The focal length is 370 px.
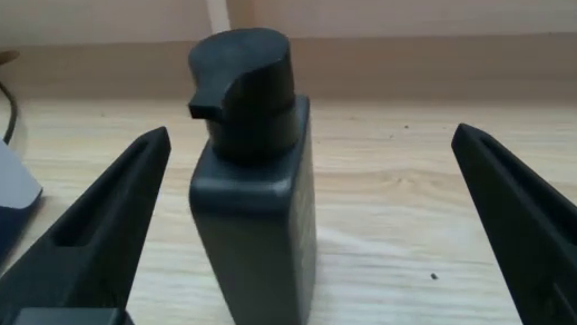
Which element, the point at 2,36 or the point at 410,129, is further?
the point at 2,36

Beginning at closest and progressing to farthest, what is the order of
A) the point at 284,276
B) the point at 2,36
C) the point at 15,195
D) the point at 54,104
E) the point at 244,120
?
the point at 244,120 → the point at 284,276 → the point at 15,195 → the point at 54,104 → the point at 2,36

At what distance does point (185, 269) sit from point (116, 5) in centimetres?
34.2

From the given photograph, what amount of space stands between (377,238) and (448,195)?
0.056m

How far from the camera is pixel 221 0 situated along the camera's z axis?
11.76 inches

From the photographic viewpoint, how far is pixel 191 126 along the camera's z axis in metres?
0.303

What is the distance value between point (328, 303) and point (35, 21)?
1.584 feet

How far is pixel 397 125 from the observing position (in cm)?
27.6

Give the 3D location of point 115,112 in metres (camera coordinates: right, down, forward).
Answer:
(-0.158, -0.046, 0.332)

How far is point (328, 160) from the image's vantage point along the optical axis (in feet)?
0.842

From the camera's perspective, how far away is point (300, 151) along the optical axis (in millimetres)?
126

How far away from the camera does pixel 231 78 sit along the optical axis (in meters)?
0.093

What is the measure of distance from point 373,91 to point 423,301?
18.3 cm

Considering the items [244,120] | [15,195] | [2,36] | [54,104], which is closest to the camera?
[244,120]

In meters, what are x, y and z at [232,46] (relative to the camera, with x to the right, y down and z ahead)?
(-0.016, -0.034, 0.105)

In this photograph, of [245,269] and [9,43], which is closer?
[245,269]

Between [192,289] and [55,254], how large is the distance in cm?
13.2

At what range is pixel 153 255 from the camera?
0.703 ft

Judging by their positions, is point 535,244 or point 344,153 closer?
point 535,244

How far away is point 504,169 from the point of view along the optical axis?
9.6 cm

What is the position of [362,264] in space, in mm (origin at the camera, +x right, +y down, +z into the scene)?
(40, 54, 198)

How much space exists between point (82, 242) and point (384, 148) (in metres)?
0.214

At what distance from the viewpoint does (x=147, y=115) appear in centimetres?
32.3
